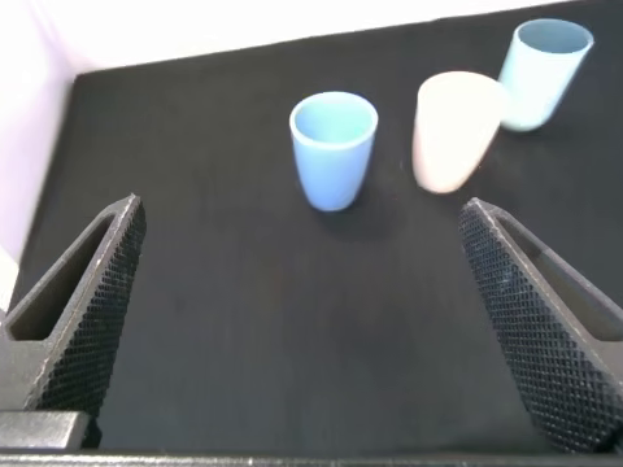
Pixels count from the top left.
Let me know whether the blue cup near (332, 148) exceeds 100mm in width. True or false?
False.
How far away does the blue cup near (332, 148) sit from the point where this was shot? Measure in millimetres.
359mm.
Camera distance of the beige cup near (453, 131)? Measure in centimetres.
38.5cm.
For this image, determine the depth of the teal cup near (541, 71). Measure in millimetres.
415mm.
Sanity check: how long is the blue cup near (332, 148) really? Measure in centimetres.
11.6cm.
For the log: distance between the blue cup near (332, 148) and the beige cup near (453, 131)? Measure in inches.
4.7in.
